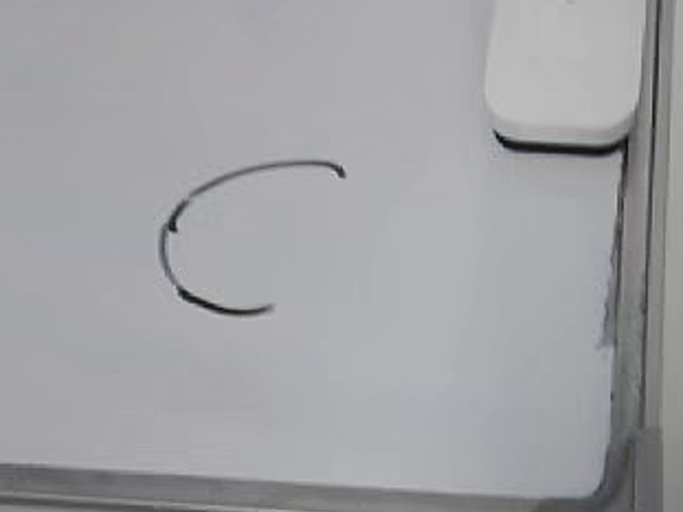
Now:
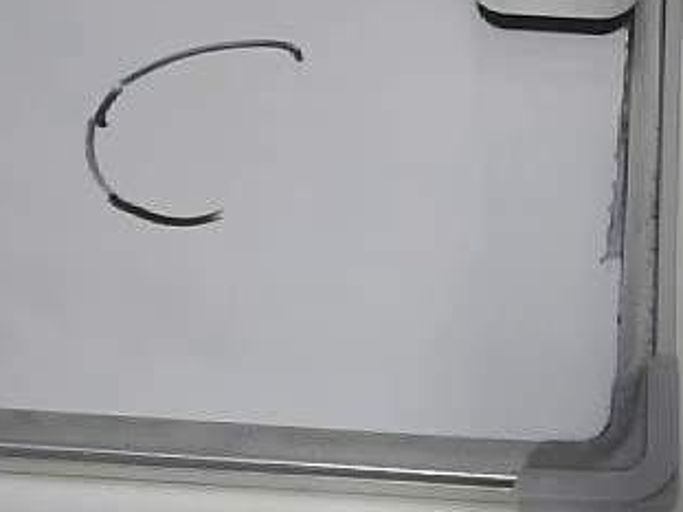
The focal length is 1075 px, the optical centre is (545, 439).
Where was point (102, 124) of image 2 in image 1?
[173, 229]
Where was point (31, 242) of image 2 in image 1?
[112, 327]
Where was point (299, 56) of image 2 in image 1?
[342, 173]
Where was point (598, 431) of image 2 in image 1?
[593, 490]
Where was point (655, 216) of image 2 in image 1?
[641, 308]
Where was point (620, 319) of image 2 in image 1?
[611, 397]
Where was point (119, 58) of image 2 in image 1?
[186, 169]
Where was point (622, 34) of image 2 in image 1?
[617, 157]
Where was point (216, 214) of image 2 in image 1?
[268, 307]
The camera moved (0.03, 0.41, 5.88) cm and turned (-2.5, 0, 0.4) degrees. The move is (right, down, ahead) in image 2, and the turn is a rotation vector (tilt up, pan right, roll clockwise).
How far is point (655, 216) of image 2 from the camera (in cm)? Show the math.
In image 1: (641, 308)
Lens distortion: small
Without the rotation = (641, 308) rotated by (2.5, 0, -0.4) degrees = (641, 259)
Shift in y = 259 - 216 = 43 px
Pixels from centre = 259 - 439 = -180 px
Depth = (focal length * move down - pixels from centre * move ahead) / shift = (1075 * 0.41 - (-180) * 5.88) / 43 = (440.75 - (-1058.4)) / 43 = 1499.15 / 43 = 34.9 cm
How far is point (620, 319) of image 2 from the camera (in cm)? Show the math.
In image 1: (611, 397)
Lens distortion: small
Without the rotation = (611, 397) rotated by (2.5, 0, -0.4) degrees = (611, 349)
Shift in y = 349 - 319 = 30 px
Pixels from centre = 349 - 439 = -90 px
Depth = (focal length * move down - pixels from centre * move ahead) / shift = (1075 * 0.41 - (-90) * 5.88) / 30 = (440.75 - (-529.2)) / 30 = 969.95 / 30 = 32.3 cm
